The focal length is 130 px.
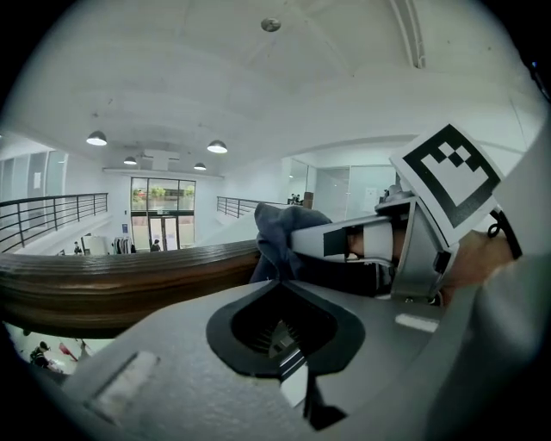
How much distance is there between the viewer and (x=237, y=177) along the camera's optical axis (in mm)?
5247

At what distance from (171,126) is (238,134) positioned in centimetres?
233.0

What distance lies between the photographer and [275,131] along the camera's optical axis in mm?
2970

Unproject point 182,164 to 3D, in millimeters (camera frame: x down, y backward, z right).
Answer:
(-2622, -5243, -4747)

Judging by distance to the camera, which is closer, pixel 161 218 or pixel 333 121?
pixel 333 121

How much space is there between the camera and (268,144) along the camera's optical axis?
3.182 metres

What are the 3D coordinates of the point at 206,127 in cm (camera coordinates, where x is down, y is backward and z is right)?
(-294.7, -335.9, -234.7)

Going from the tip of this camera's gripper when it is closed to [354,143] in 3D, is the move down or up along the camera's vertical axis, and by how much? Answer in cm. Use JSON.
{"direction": "up", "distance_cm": 130.1}

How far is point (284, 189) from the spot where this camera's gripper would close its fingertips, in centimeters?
347.0

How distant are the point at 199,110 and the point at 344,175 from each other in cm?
465.7

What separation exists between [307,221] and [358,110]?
8.311 feet

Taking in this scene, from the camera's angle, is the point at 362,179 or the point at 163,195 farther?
the point at 163,195

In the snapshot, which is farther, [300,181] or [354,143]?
[300,181]

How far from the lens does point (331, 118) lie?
189.0 centimetres

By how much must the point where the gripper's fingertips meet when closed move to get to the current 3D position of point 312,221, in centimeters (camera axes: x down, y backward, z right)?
(-4.9, -4.8, 3.3)

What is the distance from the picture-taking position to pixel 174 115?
257.4 centimetres

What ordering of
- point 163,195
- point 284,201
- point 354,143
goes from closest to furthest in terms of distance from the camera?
point 354,143, point 284,201, point 163,195

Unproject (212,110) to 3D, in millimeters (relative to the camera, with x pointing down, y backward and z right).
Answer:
(-2923, -2694, -1812)

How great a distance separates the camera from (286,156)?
298.6 cm

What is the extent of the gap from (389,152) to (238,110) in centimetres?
418.9

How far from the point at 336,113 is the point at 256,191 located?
3.088 m

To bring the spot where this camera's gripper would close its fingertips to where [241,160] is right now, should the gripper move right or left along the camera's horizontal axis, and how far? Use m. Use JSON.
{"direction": "left", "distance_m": 1.375}

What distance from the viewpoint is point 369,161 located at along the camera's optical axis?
120.92 inches

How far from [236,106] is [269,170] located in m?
1.959

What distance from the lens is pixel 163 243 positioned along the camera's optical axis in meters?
5.648

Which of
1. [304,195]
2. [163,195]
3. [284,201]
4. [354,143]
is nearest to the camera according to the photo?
[354,143]

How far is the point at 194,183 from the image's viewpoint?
6315mm
